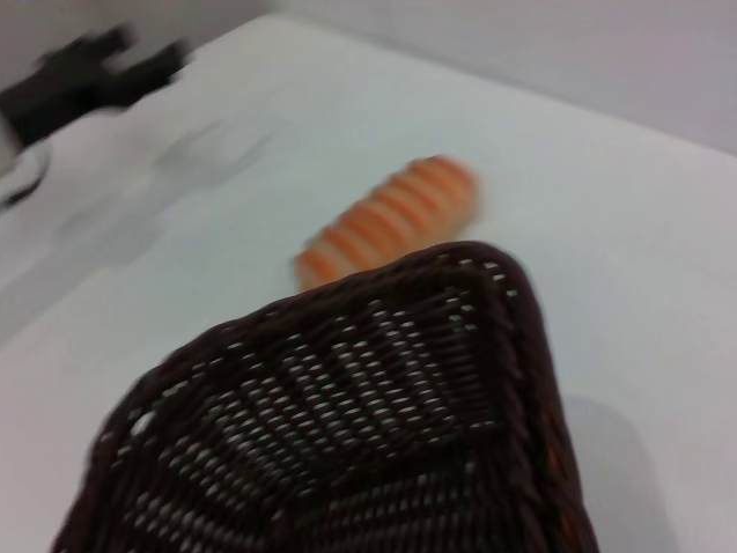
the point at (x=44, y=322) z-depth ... 55.5 cm
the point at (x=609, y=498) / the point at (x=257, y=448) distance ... 18.3 cm
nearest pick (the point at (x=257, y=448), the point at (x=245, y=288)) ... The point at (x=257, y=448)
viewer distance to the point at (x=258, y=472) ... 37.8 cm
